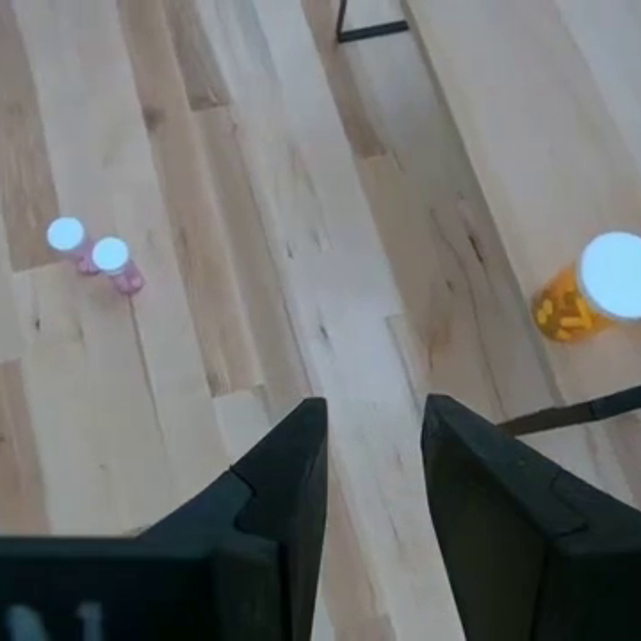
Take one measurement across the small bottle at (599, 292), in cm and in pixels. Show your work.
True size ≈ 3.9 cm
Edge pixels: (586, 249), (610, 325)
Size in pixels = √((610 - 586)² + (325 - 249)²) = 80 px
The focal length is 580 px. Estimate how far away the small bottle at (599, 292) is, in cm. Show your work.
Distance = focal length × true size / size in pixels = 580 × 3.9 / 80 = 28.3 cm
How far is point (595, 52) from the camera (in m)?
0.400
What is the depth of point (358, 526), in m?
0.443
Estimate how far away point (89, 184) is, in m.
0.503
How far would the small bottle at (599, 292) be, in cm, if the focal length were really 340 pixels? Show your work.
Distance = focal length × true size / size in pixels = 340 × 3.9 / 80 = 16.6 cm
